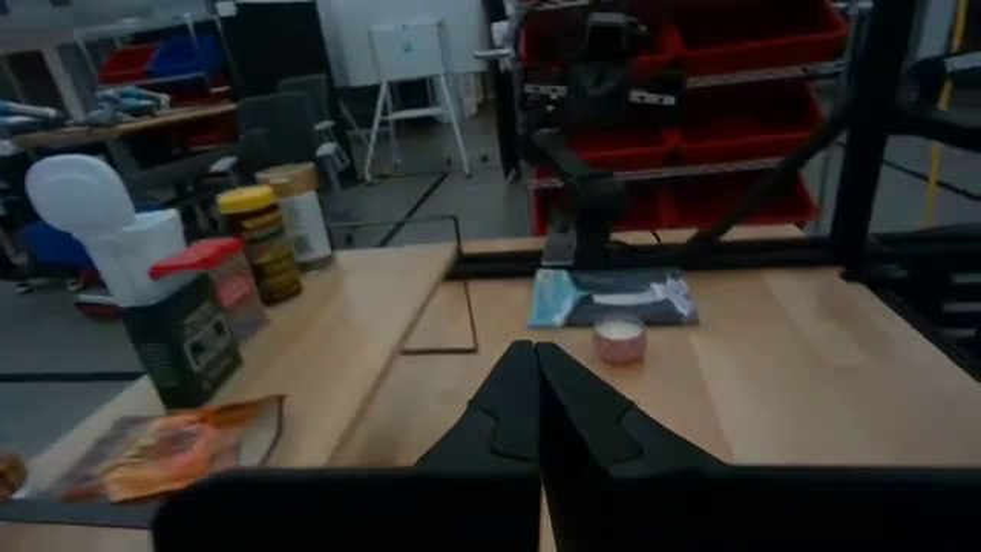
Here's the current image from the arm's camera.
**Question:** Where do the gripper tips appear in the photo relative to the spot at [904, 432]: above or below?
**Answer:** Above

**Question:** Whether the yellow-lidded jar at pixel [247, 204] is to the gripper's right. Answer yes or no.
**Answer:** No

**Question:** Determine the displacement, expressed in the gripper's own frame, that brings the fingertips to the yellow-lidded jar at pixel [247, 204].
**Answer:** 23.0 cm left / 3.0 cm down / 33.7 cm forward

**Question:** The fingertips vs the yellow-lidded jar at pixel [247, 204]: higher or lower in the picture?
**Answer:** Lower

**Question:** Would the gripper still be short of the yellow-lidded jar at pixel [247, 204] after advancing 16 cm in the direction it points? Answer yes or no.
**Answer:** Yes

